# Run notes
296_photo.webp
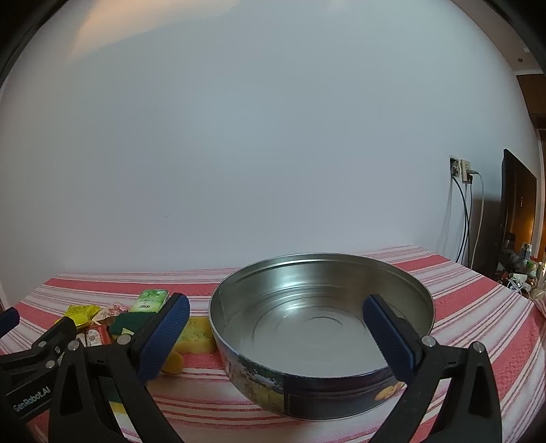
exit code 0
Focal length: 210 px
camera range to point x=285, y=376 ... 113 mm
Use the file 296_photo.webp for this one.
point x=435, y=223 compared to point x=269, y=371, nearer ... Point x=269, y=371
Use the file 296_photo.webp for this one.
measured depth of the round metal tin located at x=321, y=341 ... 225 mm
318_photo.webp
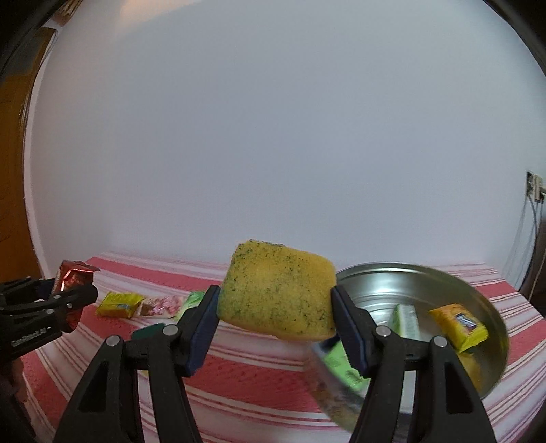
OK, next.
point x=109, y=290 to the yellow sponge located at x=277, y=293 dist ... 384 mm
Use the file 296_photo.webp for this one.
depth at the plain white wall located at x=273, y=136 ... 398 mm
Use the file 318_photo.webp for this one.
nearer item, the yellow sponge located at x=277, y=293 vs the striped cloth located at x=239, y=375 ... The yellow sponge
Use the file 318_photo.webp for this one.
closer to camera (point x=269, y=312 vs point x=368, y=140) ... Point x=269, y=312
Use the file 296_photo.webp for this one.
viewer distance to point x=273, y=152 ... 408 mm
